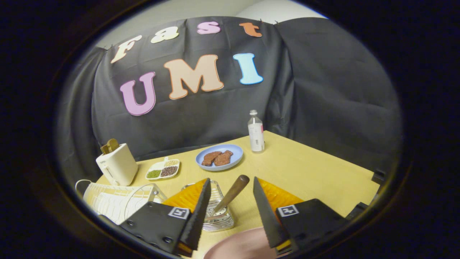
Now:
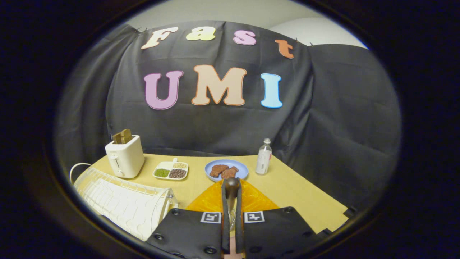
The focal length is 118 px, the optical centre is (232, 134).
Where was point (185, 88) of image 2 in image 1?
[161, 86]
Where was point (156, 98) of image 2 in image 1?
[135, 104]
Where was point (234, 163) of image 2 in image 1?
[226, 147]
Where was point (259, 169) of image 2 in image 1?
[254, 146]
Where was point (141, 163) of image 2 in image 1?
[134, 170]
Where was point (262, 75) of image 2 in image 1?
[234, 56]
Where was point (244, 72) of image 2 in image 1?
[215, 57]
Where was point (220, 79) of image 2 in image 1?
[193, 69]
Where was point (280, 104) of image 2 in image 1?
[260, 78]
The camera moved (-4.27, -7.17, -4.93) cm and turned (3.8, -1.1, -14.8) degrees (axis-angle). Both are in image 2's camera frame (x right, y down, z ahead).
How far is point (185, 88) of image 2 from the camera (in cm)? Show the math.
Same point in image 1: (161, 86)
Lens distortion: too large to triangulate
Depth by eye: about 69.2 cm
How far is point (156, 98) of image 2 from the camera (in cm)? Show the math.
Same point in image 1: (135, 104)
Lens distortion: too large to triangulate
Depth by eye: about 65.8 cm
